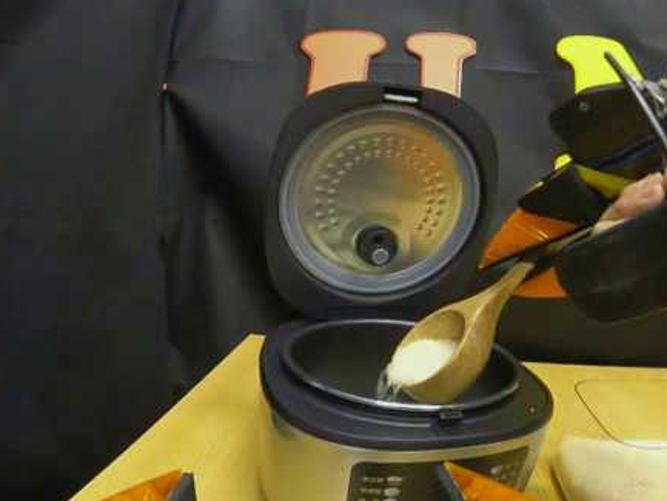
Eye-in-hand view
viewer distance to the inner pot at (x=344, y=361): 15 inches.
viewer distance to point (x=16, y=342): 27 inches.
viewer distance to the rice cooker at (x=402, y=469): 10 inches.
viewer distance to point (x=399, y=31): 31 inches.
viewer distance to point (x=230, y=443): 17 inches.
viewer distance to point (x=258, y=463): 16 inches.
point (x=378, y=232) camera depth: 18 inches.
